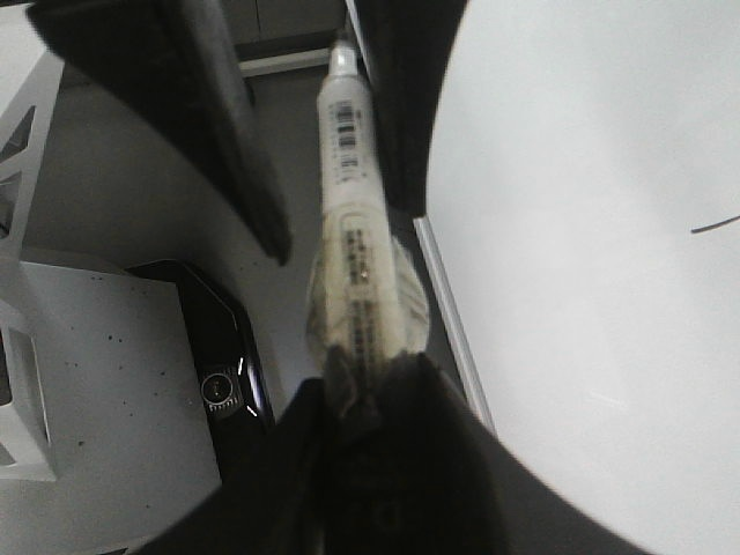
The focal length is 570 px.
(1) quick check: the spot at pixel <386, 322> or the spot at pixel <665, 430> closer to cam?
Solution: spot at pixel <386, 322>
(2) Check which of the spot at pixel <73, 399> and the spot at pixel <138, 379> is farther from the camera.
Solution: spot at pixel <138, 379>
(3) Depth to the spot at pixel <433, 119>, please. (Unit: cm) Leave out the unit.
Solution: 12.8
(4) What's the distance to the spot at pixel <553, 326> from the camera position, in cm? Leave out the unit.
Solution: 41.0
(5) Distance from the spot at pixel <553, 326> to the spot at pixel <138, 379>, in cm? Leave out the unit.
Solution: 53.2
